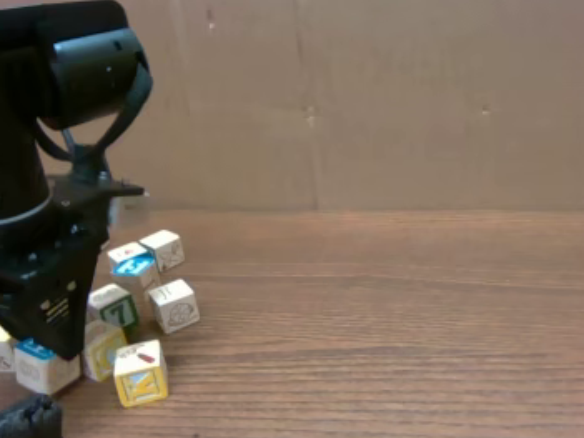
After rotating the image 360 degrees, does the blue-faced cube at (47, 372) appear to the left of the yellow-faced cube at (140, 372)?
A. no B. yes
B
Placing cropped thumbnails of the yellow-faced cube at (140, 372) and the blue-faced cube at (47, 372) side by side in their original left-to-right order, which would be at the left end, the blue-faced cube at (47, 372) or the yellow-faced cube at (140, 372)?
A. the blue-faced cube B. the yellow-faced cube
A
